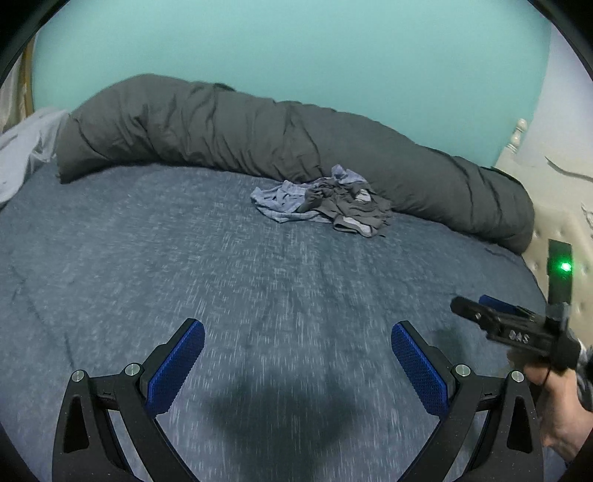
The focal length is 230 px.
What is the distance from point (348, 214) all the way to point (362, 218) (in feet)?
0.133

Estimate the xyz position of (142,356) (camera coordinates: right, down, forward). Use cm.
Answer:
(-19.3, 12.9, 21.5)

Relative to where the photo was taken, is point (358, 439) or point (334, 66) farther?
point (334, 66)

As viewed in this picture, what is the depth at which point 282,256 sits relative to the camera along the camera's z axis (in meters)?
0.393

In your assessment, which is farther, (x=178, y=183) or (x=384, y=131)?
(x=384, y=131)

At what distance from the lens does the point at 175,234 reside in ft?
1.179

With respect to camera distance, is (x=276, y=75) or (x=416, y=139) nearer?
(x=276, y=75)

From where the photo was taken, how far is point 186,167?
491 mm

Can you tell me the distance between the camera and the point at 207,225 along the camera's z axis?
394mm

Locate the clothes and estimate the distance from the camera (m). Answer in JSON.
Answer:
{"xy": [326, 204], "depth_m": 0.506}

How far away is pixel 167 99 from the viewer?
0.416m

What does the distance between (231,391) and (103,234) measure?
14.08 inches

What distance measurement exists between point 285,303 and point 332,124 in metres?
0.506

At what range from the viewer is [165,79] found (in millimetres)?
445

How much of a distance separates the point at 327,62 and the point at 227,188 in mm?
607

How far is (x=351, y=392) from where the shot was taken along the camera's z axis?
0.255 meters

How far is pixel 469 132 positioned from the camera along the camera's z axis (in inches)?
27.86

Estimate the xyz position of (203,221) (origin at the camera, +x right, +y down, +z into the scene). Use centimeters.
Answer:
(-17.6, -5.9, 39.8)
